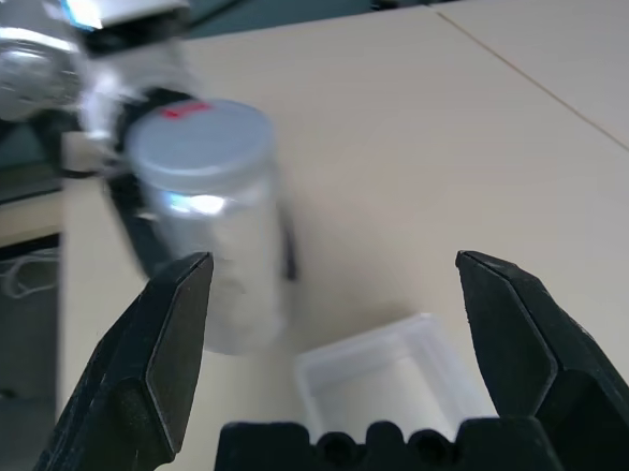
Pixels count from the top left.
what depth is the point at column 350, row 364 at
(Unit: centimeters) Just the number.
31.1
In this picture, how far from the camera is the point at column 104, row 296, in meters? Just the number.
0.345
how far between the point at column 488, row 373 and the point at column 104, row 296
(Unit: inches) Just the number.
12.8
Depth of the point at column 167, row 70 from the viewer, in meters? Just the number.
0.207
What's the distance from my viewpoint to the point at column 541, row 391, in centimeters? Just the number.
8.0
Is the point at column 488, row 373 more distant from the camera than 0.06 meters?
yes
